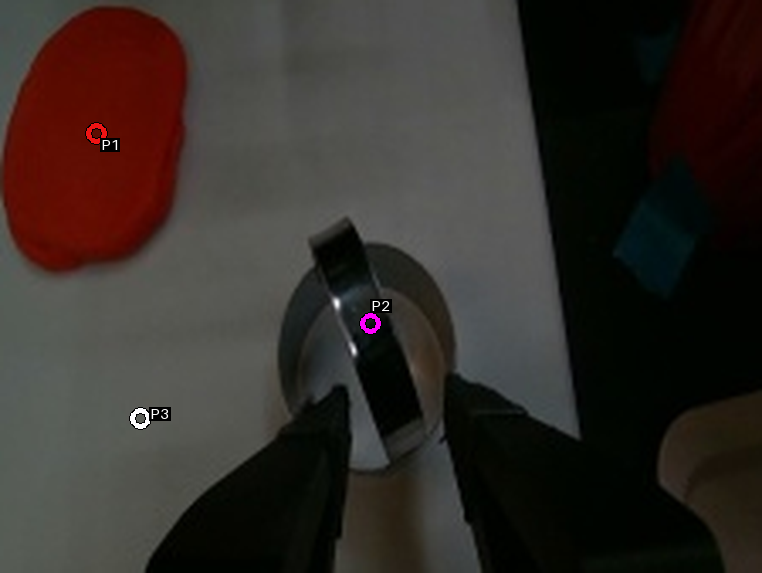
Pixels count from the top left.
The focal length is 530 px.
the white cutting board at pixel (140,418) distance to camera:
19.5 cm.
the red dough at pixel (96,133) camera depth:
21.0 cm.
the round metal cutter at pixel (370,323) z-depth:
13.1 cm.
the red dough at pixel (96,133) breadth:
7.0 cm.
